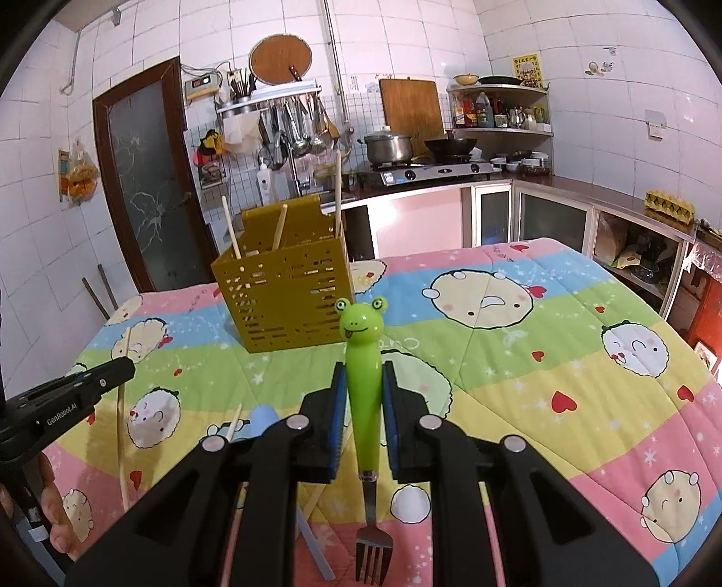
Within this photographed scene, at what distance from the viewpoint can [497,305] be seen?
1.088 feet

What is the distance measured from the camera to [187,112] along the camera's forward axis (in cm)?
108.8

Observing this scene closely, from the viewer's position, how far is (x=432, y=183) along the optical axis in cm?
125.4

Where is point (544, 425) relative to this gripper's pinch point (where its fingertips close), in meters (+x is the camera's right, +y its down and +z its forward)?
(0.153, 0.072, 0.050)

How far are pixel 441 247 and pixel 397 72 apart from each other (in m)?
1.227

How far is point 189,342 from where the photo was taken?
369 mm

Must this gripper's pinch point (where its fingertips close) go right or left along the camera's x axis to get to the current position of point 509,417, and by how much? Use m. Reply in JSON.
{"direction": "right", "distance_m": 0.126}

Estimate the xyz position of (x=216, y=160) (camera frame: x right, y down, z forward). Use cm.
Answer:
(-78.3, -73.2, 122.0)

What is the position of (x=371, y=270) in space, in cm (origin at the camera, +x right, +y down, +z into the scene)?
(1.5, -4.4, 47.0)

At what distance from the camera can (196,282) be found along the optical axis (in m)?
1.571

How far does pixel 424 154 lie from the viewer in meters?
1.525

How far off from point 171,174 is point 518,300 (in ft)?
5.776

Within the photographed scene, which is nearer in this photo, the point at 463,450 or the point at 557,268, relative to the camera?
the point at 463,450

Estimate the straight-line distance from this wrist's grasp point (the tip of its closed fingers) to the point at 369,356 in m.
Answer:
0.022

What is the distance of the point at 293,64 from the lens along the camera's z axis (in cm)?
116.6

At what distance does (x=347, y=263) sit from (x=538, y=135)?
205.9 centimetres

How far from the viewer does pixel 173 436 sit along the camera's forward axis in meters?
0.224

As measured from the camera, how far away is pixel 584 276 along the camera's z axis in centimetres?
33.1

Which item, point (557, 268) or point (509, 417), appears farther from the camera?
point (557, 268)

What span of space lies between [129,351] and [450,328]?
531 mm

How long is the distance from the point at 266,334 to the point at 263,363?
0.119 feet

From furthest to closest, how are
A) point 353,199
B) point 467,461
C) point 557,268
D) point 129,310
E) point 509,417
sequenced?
point 353,199, point 129,310, point 557,268, point 509,417, point 467,461

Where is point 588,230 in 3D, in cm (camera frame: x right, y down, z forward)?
(107.7, -31.4, 97.0)

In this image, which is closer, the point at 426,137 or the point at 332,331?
the point at 332,331

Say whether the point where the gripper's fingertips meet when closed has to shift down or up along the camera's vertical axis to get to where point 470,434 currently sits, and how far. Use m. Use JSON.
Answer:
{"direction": "down", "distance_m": 0.077}

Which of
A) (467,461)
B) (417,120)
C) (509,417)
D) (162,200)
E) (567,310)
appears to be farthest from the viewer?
(417,120)

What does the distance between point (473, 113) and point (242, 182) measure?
1622 millimetres
